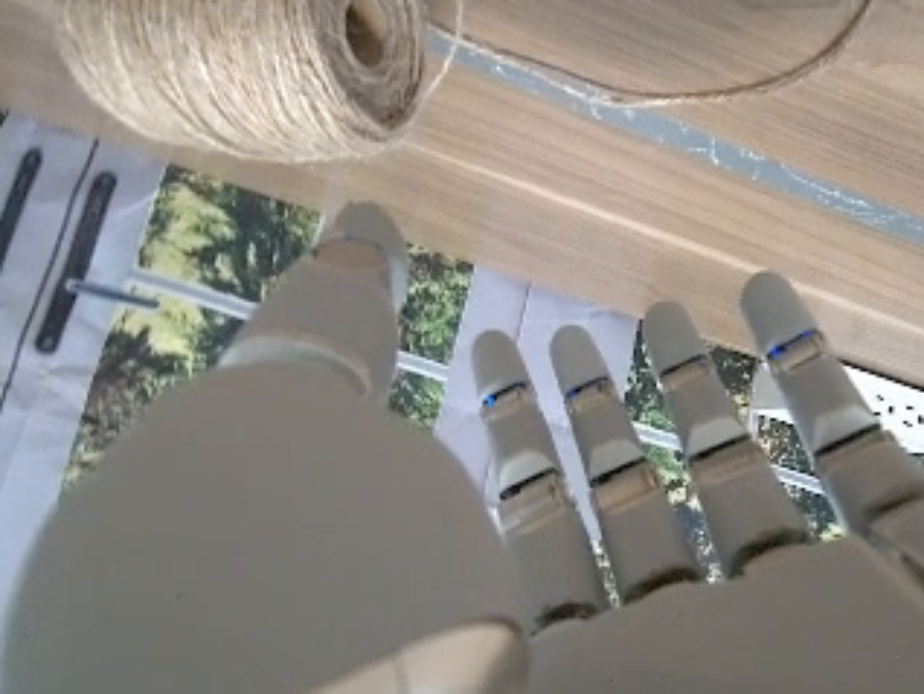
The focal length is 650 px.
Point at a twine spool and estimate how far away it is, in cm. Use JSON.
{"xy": [242, 10], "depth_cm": 18.0}
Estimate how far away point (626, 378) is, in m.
0.565
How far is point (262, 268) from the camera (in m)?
0.483
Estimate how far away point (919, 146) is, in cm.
24.9
